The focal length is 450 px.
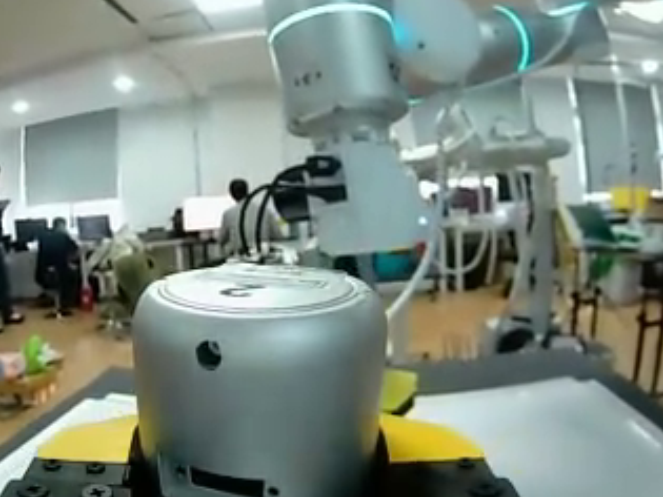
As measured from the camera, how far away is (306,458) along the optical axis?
0.237 ft

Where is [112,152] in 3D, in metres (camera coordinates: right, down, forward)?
(-2.496, -1.102, 4.600)

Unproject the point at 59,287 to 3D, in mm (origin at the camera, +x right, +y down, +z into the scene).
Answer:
(-2971, 465, 4260)

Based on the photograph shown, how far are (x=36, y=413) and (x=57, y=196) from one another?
11.454ft

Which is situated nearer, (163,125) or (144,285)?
(144,285)

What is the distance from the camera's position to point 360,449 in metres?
0.081

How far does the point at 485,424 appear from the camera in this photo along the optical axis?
389mm

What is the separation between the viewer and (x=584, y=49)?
20.60 inches

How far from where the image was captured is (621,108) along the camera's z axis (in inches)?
148.05

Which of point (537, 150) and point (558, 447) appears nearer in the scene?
point (558, 447)

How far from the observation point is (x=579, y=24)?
50.0 cm

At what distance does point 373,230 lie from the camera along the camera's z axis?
288 mm

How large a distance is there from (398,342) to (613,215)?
3.814 meters

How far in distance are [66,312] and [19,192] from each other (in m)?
1.774

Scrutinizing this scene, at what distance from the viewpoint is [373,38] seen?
29.0 centimetres

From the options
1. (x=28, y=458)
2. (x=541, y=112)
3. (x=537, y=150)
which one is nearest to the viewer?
(x=28, y=458)

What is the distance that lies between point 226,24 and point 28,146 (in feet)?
10.069

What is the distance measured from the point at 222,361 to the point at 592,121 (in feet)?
17.728

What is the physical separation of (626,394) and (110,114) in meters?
5.362

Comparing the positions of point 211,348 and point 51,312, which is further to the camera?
point 51,312

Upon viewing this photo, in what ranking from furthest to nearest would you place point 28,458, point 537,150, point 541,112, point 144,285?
point 541,112, point 144,285, point 537,150, point 28,458

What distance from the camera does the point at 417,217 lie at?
0.989 ft

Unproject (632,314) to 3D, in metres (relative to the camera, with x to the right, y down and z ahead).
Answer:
(2.432, 0.545, 2.955)
